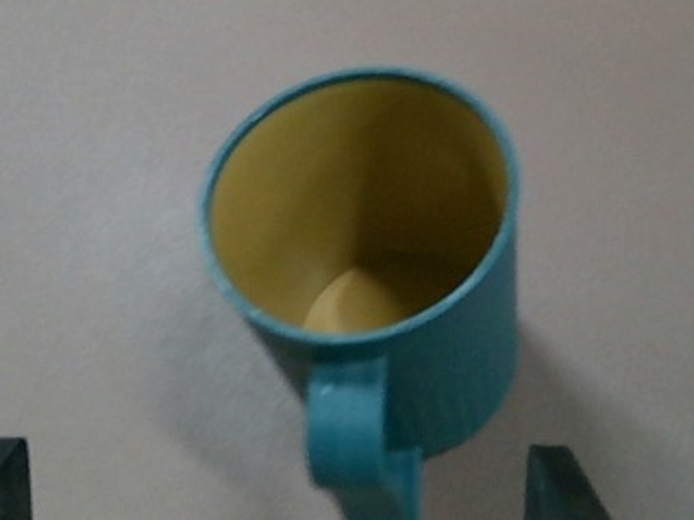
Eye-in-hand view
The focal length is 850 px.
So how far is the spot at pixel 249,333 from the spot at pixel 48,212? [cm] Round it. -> About 11 cm, straight-line.
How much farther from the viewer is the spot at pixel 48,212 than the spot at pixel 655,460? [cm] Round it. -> 9 cm behind.
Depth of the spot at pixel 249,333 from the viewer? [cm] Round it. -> The spot at pixel 249,333 sits about 31 cm away.
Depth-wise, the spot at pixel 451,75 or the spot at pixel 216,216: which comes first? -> Closer: the spot at pixel 216,216
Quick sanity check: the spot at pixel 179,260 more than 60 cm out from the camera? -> No
